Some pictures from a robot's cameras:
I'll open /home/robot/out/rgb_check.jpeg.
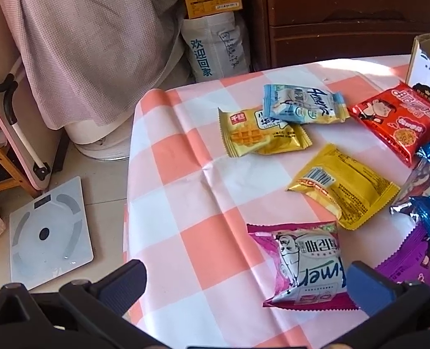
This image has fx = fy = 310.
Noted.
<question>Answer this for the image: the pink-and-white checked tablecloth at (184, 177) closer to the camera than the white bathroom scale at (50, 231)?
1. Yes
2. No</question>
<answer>1. Yes</answer>
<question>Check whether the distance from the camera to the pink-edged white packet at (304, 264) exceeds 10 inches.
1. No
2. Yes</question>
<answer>1. No</answer>
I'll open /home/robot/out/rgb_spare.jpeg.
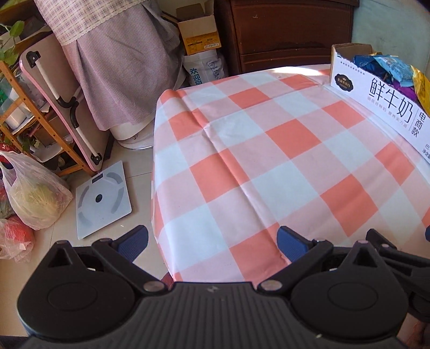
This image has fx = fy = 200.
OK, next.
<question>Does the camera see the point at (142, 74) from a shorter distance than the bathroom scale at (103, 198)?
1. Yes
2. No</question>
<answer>1. Yes</answer>
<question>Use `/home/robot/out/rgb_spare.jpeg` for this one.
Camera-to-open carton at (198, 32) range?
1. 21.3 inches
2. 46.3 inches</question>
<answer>1. 21.3 inches</answer>
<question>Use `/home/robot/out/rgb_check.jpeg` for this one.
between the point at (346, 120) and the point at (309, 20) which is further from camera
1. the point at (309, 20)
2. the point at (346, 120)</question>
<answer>1. the point at (309, 20)</answer>
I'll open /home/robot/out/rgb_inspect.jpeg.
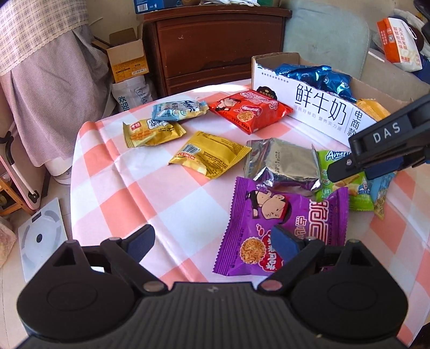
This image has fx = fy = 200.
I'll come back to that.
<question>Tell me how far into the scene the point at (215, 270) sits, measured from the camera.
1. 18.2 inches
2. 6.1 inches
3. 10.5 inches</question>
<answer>2. 6.1 inches</answer>
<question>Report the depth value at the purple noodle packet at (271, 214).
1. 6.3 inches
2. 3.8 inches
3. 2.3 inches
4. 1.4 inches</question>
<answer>1. 6.3 inches</answer>
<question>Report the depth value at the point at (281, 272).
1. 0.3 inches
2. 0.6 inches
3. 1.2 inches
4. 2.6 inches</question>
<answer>4. 2.6 inches</answer>
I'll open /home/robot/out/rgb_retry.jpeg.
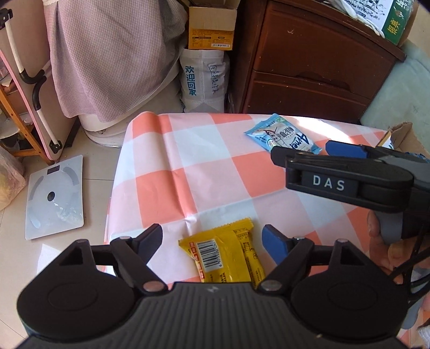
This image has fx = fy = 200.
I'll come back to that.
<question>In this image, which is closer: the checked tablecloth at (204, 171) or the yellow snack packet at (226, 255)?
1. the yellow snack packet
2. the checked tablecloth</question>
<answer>1. the yellow snack packet</answer>
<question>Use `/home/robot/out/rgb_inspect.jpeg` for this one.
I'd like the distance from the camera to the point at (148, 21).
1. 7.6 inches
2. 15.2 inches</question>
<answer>2. 15.2 inches</answer>
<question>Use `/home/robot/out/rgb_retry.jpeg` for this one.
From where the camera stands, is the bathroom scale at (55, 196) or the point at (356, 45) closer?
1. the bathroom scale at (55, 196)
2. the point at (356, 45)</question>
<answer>2. the point at (356, 45)</answer>
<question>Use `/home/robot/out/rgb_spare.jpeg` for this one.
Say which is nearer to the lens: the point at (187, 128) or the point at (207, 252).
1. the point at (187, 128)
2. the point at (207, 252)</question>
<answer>2. the point at (207, 252)</answer>
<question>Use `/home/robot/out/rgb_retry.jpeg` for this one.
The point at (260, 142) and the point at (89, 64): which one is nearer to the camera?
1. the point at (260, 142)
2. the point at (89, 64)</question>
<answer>1. the point at (260, 142)</answer>
